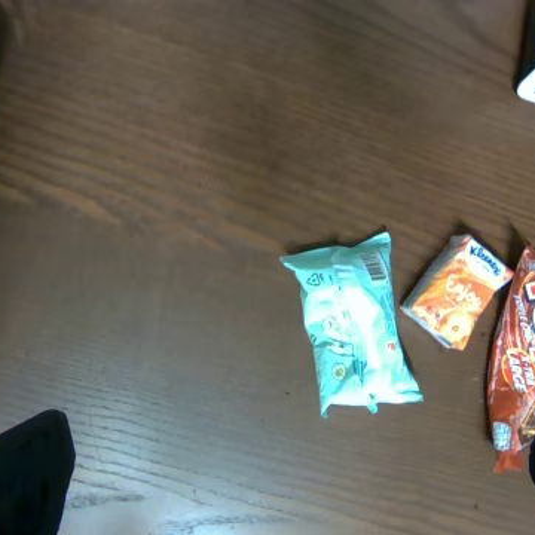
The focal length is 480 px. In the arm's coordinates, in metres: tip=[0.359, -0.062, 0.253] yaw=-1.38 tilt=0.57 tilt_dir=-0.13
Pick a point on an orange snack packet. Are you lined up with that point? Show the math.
Orange snack packet: pixel (465, 275)
Spot straight below the gripper: (226, 343)
Error right in the image: about 0.169 m
Error up in the image: about 0.050 m
Image right, in the arm's axes = (cos(yaw), sin(yaw)) = (cos(-1.38), sin(-1.38)) = (0.190, -0.982)
Image up, in the arm's axes = (-sin(yaw), cos(yaw)) = (0.982, 0.190)
Move = error right * image right + error up * image up = 0.169 * (0.190, -0.982) + 0.050 * (0.982, 0.190) = (0.081, -0.156) m
Target = tip + move = (0.359, -0.062) + (0.081, -0.156) = (0.440, -0.218) m
Distance to move = sqrt(0.081^2 + (-0.156)^2) = 0.176 m
Lined up (within 0.02 m)? 0.176 >= 0.02, so no
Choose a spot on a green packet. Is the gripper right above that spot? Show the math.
Green packet: pixel (344, 274)
Spot straight below the gripper: (226, 343)
Error right in the image: about 0.079 m
Error up in the image: about 0.050 m
Image right, in the arm's axes = (cos(yaw), sin(yaw)) = (cos(-1.38), sin(-1.38)) = (0.190, -0.982)
Image up, in the arm's axes = (-sin(yaw), cos(yaw)) = (0.982, 0.190)
Move = error right * image right + error up * image up = 0.079 * (0.190, -0.982) + 0.050 * (0.982, 0.190) = (0.064, -0.068) m
Target = tip + move = (0.359, -0.062) + (0.064, -0.068) = (0.423, -0.130) m
Distance to move = sqrt(0.064^2 + (-0.068)^2) = 0.093 m
Lined up (within 0.02 m)? 0.093 >= 0.02, so no
